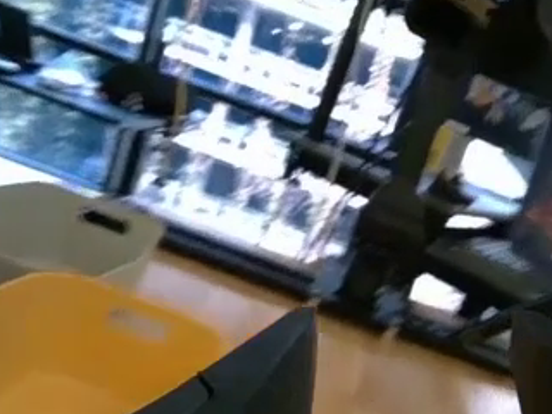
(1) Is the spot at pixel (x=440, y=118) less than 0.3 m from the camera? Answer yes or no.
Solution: no
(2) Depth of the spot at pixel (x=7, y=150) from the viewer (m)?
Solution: 3.61
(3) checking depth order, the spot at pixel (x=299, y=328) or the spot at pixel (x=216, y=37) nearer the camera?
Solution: spot at pixel (x=299, y=328)
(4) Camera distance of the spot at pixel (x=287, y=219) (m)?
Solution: 3.57
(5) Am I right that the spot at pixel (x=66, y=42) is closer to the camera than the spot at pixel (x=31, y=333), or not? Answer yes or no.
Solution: no
